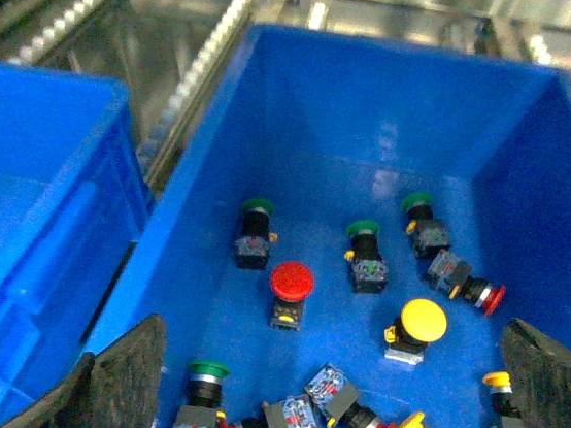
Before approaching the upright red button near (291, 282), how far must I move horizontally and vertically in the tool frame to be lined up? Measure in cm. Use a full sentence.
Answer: The in-plane displacement from the gripper axis to the upright red button near (291, 282) amounts to 1.0 centimetres to the left and 14.8 centimetres down.
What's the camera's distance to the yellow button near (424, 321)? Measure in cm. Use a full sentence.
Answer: The depth of the yellow button near (424, 321) is 34.4 centimetres.
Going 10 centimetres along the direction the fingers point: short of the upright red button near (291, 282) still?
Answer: Yes.
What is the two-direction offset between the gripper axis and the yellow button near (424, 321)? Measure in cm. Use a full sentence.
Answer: Aligning the claw with the yellow button near (424, 321) in the gripper's frame takes 10.1 centimetres to the right and 16.4 centimetres down.
